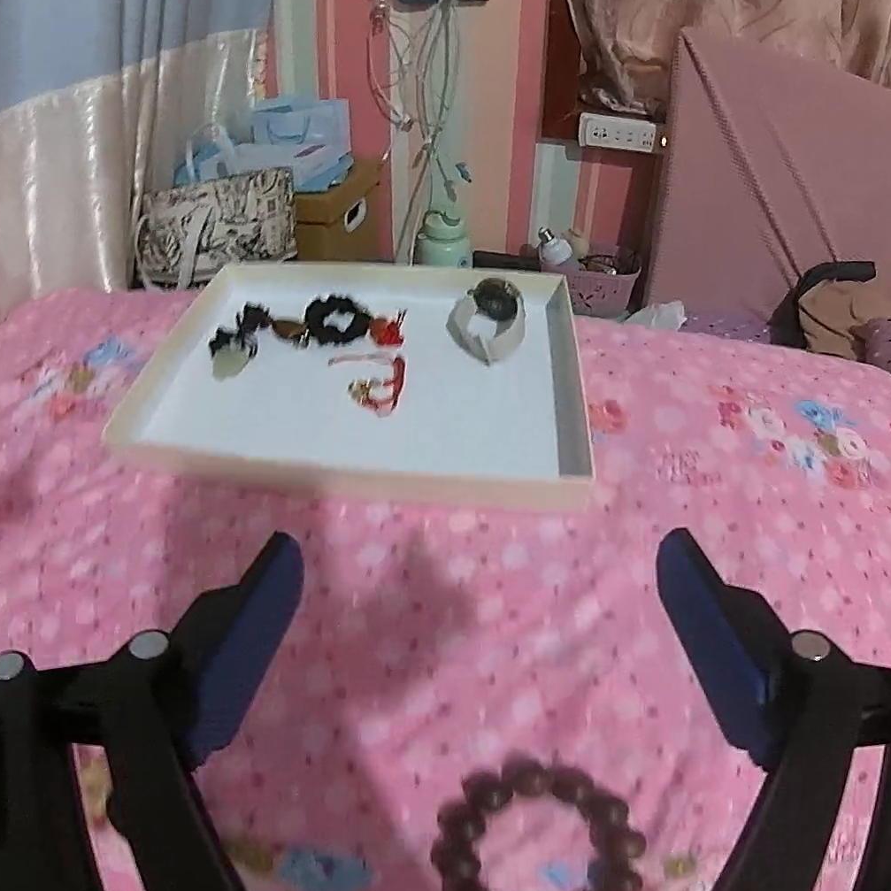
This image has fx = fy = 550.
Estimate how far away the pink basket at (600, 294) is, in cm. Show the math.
True span ≈ 13.5 cm
Opposite edges: (566, 276), (635, 284)
Span in the image = √((635 − 566)² + (284 − 276)²) = 69 px
Distance from the camera = focal length × true span / span in the image = 550 × 13.5 / 69 = 107.6 cm
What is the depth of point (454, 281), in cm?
49.1
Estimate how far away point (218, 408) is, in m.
0.384
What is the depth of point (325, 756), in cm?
20.7
